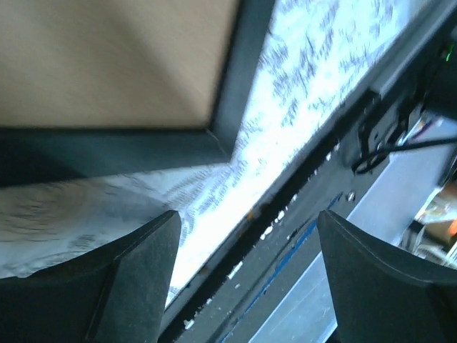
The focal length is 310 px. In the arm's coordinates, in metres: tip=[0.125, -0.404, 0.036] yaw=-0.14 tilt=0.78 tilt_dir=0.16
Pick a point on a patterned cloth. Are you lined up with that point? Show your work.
Patterned cloth: at (35, 225)
Going straight down, the gripper lands at: (217, 188)
Offset right in the image ≈ -0.078 m
Offset up in the image ≈ 0.027 m (as if seen from straight overhead; perspective puts the point's pixel below the landing spot)
Image right, in the arm's axes = (cos(yaw), sin(yaw)) = (cos(-0.14), sin(-0.14)) = (0.990, -0.140)
Image up, in the arm's axes = (-sin(yaw), cos(yaw)) = (0.140, 0.990)
Move = offset right · image right + offset up · image up = -0.078 · (0.990, -0.140) + 0.027 · (0.140, 0.990) = (-0.073, 0.038) m
Goal = tip + move = (0.125, -0.404) + (-0.073, 0.038) = (0.052, -0.366) m
Distance to move = √((-0.073)² + 0.038²) = 0.082 m
Lined up (within 0.02 m)? 0.082 ≥ 0.02, so no
